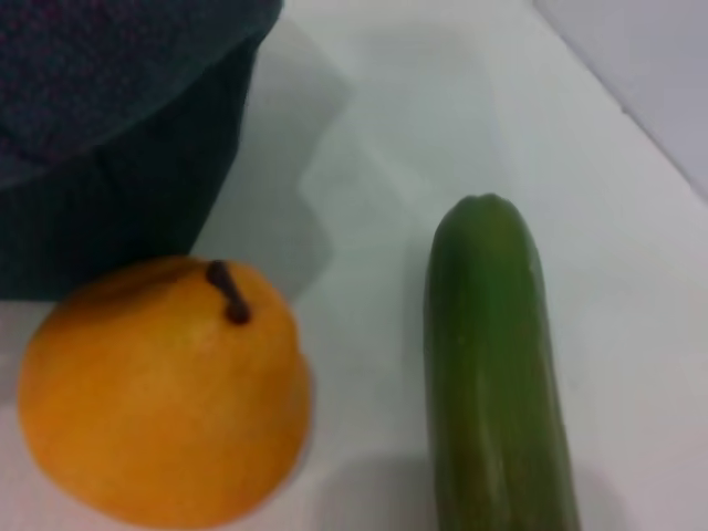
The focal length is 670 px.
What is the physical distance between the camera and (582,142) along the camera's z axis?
33.1cm

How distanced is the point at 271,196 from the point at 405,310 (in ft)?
0.226

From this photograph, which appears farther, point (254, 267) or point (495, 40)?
point (495, 40)

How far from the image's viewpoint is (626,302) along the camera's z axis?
284mm

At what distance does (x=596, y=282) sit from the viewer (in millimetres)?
285

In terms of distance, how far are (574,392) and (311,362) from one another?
101mm

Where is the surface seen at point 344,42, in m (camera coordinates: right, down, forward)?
(-0.008, -0.109, 0.324)

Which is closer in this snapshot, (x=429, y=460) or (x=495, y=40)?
(x=429, y=460)

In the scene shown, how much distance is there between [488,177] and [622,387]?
10.6 centimetres

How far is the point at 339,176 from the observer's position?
27.8cm

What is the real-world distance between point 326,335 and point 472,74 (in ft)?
0.563

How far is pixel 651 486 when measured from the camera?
0.788 feet

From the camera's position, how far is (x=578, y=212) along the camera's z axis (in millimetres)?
305

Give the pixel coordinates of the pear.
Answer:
[167,387]

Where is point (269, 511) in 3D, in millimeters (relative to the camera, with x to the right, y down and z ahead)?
(-27, 72, 200)

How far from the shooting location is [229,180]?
0.261 m

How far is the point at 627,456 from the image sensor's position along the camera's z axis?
24.4 centimetres
